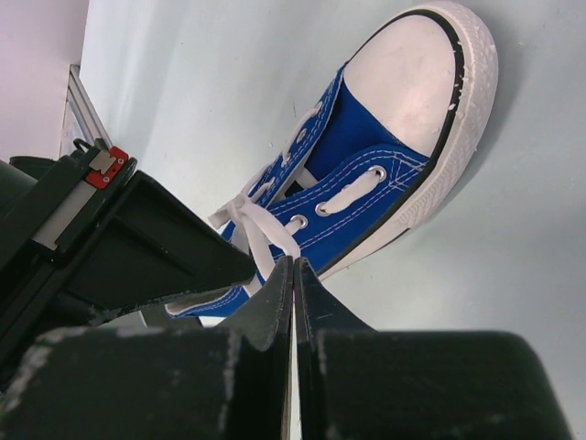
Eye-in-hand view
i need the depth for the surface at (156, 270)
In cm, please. Depth: 16.7 centimeters.
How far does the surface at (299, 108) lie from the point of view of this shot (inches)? Estimated at 10.4 inches.
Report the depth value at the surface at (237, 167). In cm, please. Around 32.4 centimeters.
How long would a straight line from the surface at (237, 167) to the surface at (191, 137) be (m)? Looks like 0.088 meters.
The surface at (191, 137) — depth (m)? The depth is 0.377 meters.
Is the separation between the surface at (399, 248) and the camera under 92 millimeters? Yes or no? no
